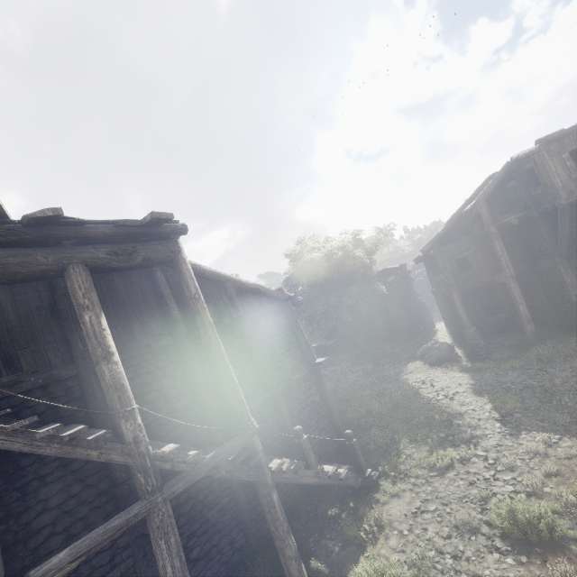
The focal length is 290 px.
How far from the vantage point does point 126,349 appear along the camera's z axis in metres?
7.80

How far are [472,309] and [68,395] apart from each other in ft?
73.9

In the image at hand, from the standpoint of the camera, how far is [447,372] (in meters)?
15.4

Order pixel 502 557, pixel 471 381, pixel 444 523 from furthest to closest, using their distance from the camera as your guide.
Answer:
1. pixel 471 381
2. pixel 444 523
3. pixel 502 557

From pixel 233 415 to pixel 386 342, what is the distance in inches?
904

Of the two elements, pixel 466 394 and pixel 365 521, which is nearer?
pixel 365 521

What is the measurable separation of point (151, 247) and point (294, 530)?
909 cm

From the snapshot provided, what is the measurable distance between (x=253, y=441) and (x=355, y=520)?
405 centimetres

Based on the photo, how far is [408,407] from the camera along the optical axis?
12648 millimetres

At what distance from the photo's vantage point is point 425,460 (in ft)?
31.4

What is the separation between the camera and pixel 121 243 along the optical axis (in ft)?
21.3

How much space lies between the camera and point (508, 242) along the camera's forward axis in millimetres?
17625

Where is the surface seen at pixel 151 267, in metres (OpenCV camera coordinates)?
(-4.29, -0.66, 9.01)

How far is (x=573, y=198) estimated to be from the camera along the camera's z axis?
12.7 metres

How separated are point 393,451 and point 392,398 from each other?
11.1ft

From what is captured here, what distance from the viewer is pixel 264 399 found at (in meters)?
10.0

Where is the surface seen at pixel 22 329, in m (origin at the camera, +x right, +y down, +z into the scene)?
(-6.09, 0.94, 6.59)

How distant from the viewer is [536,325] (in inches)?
733

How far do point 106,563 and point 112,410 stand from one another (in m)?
3.77

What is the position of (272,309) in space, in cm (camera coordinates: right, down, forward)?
(-64, 86, 1166)

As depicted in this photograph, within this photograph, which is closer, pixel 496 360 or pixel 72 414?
pixel 72 414

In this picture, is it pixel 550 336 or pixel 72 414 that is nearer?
pixel 72 414

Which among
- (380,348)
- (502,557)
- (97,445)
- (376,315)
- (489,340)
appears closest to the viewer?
(97,445)
